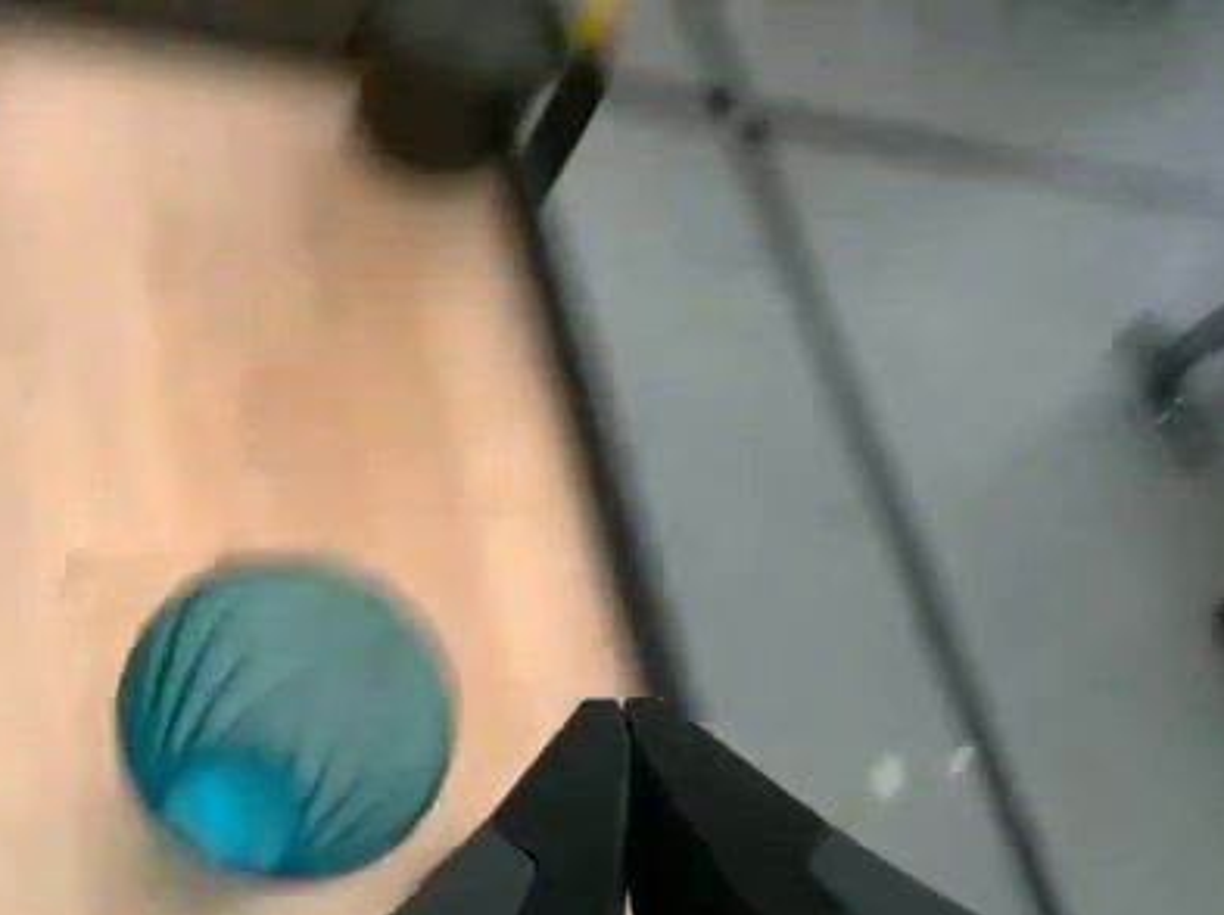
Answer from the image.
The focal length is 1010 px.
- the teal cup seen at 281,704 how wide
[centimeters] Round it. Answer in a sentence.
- The real width of the teal cup seen at 281,704 is roughly 9 cm.
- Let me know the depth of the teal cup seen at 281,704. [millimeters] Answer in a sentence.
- Seen from the camera, the teal cup seen at 281,704 lies at a depth of 264 mm.
